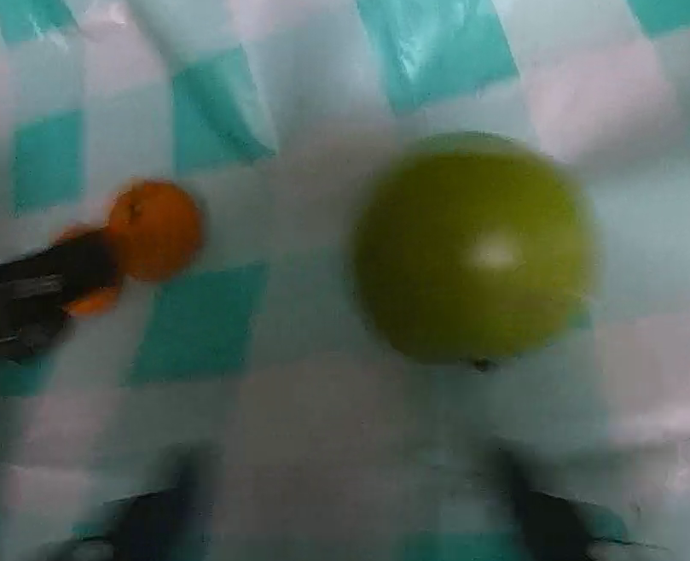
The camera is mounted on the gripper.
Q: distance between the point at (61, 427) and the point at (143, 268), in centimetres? 7.5 centimetres
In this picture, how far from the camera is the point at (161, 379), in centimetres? 18.5 centimetres
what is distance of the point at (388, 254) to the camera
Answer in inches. 4.6 inches
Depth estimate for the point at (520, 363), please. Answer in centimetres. 13.9 centimetres
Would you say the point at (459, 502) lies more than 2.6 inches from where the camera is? yep
